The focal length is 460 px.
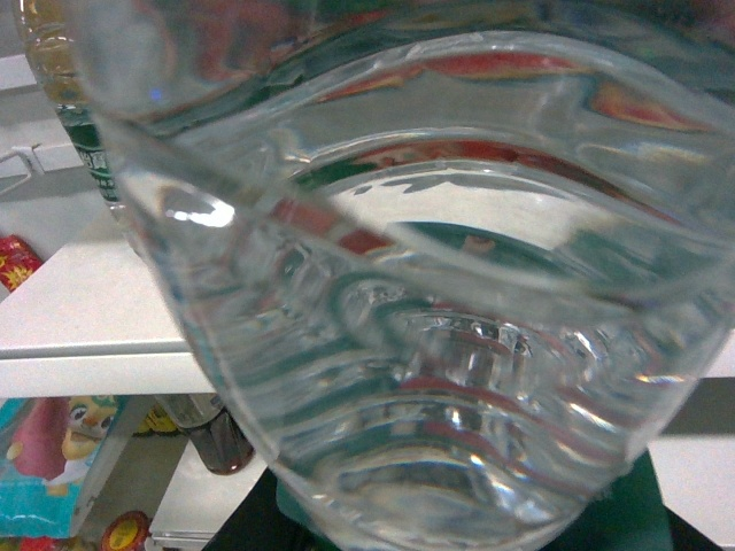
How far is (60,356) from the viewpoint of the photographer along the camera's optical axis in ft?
1.01

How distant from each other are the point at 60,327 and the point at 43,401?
0.30 meters

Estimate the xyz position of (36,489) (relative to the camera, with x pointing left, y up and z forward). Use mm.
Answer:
(347, -207, 463)

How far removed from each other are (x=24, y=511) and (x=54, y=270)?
256 millimetres

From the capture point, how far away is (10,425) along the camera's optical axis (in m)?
0.54

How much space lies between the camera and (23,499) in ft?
1.50

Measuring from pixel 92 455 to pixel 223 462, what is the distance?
0.450 ft

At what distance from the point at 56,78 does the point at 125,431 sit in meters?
0.43

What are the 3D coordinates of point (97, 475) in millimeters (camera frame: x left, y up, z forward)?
(307, -208, 498)

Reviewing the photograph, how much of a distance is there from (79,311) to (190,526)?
30.1cm

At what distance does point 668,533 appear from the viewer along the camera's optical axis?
60 mm

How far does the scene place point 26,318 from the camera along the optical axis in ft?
1.11

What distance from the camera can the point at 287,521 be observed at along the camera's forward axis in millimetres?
63

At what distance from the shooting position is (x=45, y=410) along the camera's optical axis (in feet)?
1.73

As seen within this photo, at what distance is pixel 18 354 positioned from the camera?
31.1 cm

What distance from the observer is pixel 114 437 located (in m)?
0.53

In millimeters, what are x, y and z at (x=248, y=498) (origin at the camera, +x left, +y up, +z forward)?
(19, -31, 67)
